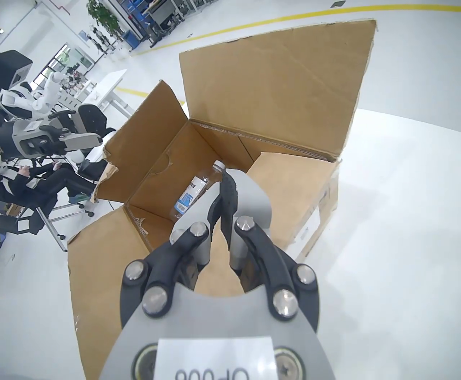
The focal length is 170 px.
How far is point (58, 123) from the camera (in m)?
0.281
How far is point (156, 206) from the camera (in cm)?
39.8
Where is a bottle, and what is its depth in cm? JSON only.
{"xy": [205, 178], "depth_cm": 42.9}
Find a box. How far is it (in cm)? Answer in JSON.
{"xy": [271, 102], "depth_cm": 21.3}
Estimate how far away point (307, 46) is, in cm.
15.7
